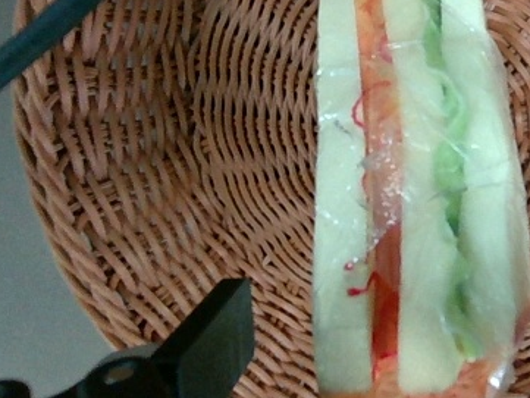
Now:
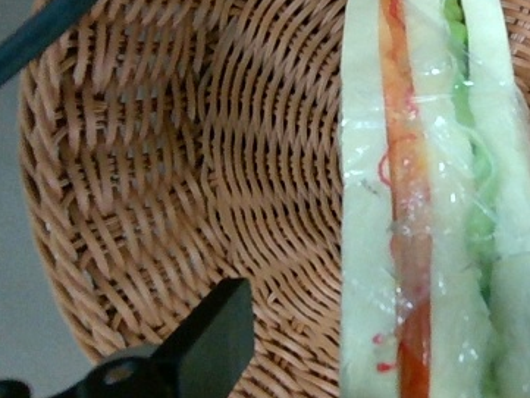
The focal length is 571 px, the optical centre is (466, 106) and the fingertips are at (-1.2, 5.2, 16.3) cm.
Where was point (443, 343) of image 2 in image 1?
[411, 268]
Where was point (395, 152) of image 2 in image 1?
[369, 97]
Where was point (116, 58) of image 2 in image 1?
[104, 25]
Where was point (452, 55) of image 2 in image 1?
[425, 4]
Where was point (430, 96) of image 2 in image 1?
[402, 42]
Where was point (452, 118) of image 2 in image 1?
[424, 62]
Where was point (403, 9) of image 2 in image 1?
out of view
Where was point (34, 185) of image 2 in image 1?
[30, 149]
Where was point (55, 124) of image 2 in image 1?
[47, 89]
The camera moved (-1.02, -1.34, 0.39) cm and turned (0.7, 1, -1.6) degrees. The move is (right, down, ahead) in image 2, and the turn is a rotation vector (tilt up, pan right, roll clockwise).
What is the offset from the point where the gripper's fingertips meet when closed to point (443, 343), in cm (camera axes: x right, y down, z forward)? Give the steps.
Match in image 1: (411, 268)
Lens distortion: small
Corrected for the turn = (411, 268) rotated by (-0.7, -1, 1.6) degrees = (396, 274)
Parallax in y = 274 − 343 = -69 px
Pixels from centre = 274 − 106 = 168 px
Depth = (focal length × move down − pixels from centre × move ahead) / parallax = (571 × (-1.34) − 168 × 0.39) / (-69) = (-765.14 − 65.52) / (-69) = -830.66 / (-69) = 12.0 cm
Right of the camera = (x − centre x) × depth / focal length = (443 − 466) × 12.0 / 571 = -0.5 cm
Down from the camera = (y − centre y) × depth / focal length = (343 − 106) × 12.0 / 571 = 5.0 cm
Offset = (right, down, depth) − fingertips = (-0.5, 5.0, 12.0) − (-1.2, 5.2, 16.3) = (0.7, -0.2, -4.3) cm
If I closed now, would that point be between the fingertips? maybe
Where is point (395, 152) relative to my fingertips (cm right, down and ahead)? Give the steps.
Match in image 1: (369, 97)
Lens distortion: small
Corrected for the turn = (369, 97) rotated by (-0.7, -1, 1.6) degrees = (359, 101)
Parallax in y = 101 − 152 = -51 px
Pixels from centre = 101 − 106 = -5 px
Depth = (focal length × move down − pixels from centre × move ahead) / parallax = (571 × (-1.34) − (-5) × 0.39) / (-51) = (-765.14 − (-1.95)) / (-51) = -763.19 / (-51) = 15.0 cm
Right of the camera = (x − centre x) × depth / focal length = (395 − 466) × 15.0 / 571 = -1.9 cm
Down from the camera = (y − centre y) × depth / focal length = (152 − 106) × 15.0 / 571 = 1.2 cm
Offset = (right, down, depth) − fingertips = (-1.9, 1.2, 15.0) − (-1.2, 5.2, 16.3) = (-0.7, -4.0, -1.3) cm
If I closed now, would that point be between the fingertips? no
